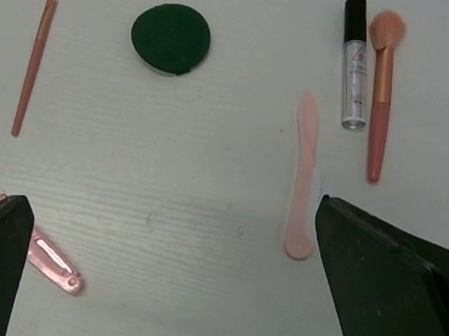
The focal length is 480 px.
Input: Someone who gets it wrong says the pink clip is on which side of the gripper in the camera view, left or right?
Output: Right.
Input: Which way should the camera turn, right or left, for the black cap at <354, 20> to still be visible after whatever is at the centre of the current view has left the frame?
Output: Right.
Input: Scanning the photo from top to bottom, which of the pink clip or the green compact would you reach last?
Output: The pink clip.
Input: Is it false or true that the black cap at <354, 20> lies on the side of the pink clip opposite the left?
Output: True.
